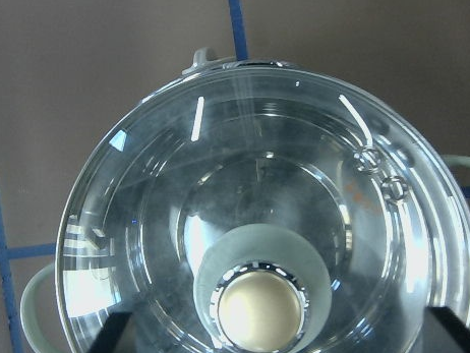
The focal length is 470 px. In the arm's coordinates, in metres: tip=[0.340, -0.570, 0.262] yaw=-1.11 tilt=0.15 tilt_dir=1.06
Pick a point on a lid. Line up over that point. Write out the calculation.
Lid: at (277, 271)
Where the gripper would land: (277, 278)
Error right in the image: about 0.000 m
Error up in the image: about 0.002 m
Image right, in the arm's axes = (cos(yaw), sin(yaw)) = (cos(-1.11), sin(-1.11)) = (0.445, -0.896)
Image up, in the arm's axes = (-sin(yaw), cos(yaw)) = (0.896, 0.445)
Move = error right * image right + error up * image up = 0.000 * (0.445, -0.896) + 0.002 * (0.896, 0.445) = (0.002, 0.001) m
Goal = tip + move = (0.340, -0.570) + (0.002, 0.001) = (0.342, -0.569) m
Distance to move = sqrt(0.002^2 + 0.001^2) = 0.002 m
Lined up before moving (within 0.02 m)? 0.002 < 0.02, so yes
